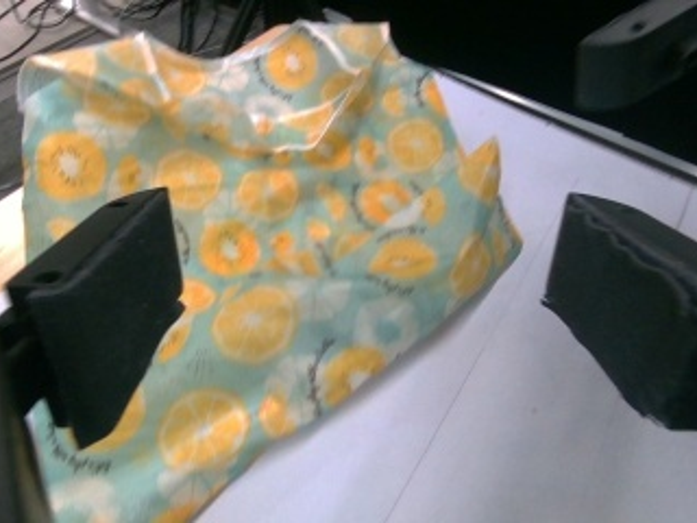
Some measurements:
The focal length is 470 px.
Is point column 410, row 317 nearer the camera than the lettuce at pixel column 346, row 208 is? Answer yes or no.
This photo doesn't show any lettuce.
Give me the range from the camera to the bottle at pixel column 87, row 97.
This photo doesn't show any bottle.
